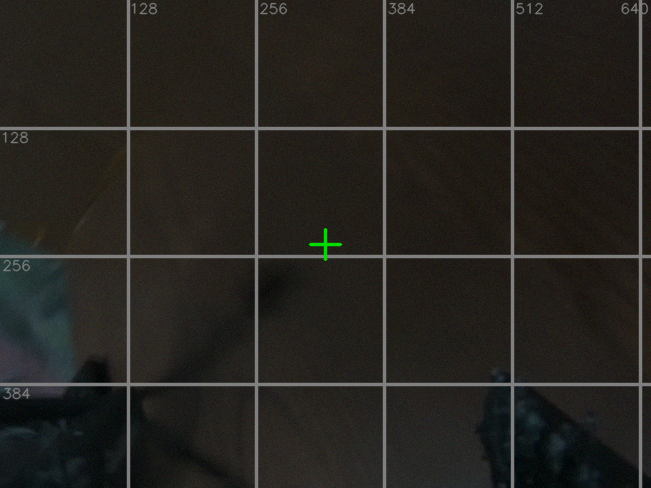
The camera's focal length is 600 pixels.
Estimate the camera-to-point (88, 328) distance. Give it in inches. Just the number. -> 30.7
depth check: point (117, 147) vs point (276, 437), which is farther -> point (117, 147)
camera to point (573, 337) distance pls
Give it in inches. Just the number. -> 12.5
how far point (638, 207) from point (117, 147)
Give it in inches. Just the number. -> 32.0
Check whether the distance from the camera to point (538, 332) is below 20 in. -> Yes
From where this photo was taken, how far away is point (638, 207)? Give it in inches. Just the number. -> 12.5
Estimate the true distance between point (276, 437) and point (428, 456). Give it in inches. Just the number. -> 5.4
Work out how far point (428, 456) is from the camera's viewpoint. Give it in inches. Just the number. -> 13.8
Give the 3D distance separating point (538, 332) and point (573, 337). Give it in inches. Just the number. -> 0.8
